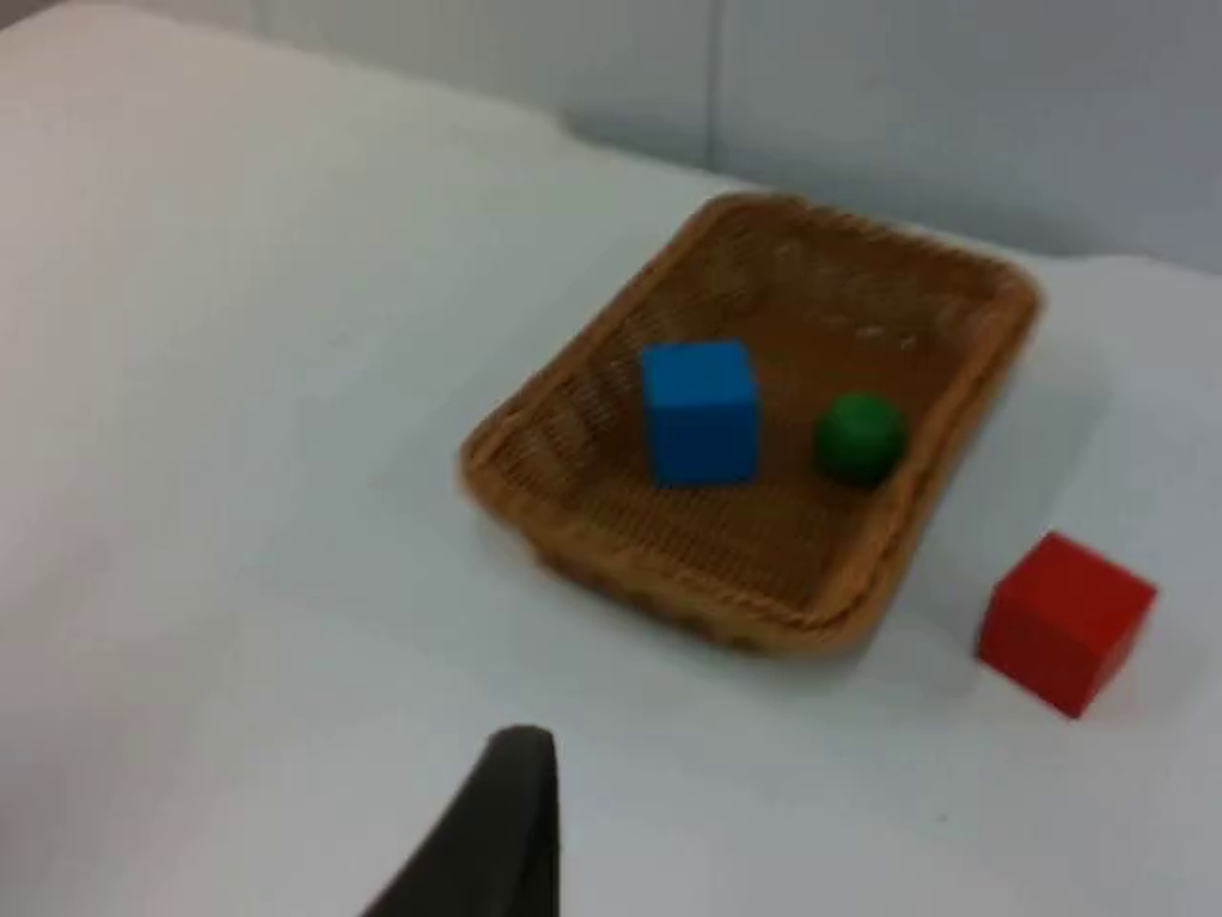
Query: Find the true width of the blue cube located at <699, 409>.
A) 0.151 metres B) 0.089 metres C) 0.031 metres D) 0.052 metres
Result: D
Query: the depth at the green ball?
A) 0.867 metres B) 1.370 metres C) 0.549 metres D) 0.347 metres
Result: C
Query: Please determine how far apart the red cube located at <1064, 623> and the blue cube located at <699, 409> are.
A) 0.178 metres B) 0.124 metres
Result: A
Query: depth from camera for the red cube located at <1064, 623>
A) 0.841 metres B) 2.752 metres C) 0.465 metres D) 1.521 metres
Result: C
